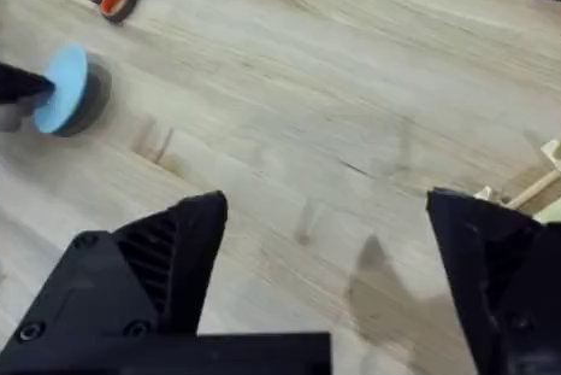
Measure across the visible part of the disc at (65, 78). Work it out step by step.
Real span: about 11.4 cm
Edge pixels: (51, 133), (74, 46)
Span in pixels = sqrt((74 - 51)^2 + (133 - 46)^2) = 90 px
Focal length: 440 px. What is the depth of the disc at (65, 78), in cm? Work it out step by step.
Distance from the camera = focal length * real span / span in pixels = 440 * 11.4 / 90 = 55.7 cm
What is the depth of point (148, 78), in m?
0.528
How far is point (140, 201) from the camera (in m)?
0.489
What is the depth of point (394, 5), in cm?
46.1
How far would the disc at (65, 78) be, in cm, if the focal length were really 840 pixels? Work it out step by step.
Distance from the camera = focal length * real span / span in pixels = 840 * 11.4 / 90 = 106.4 cm
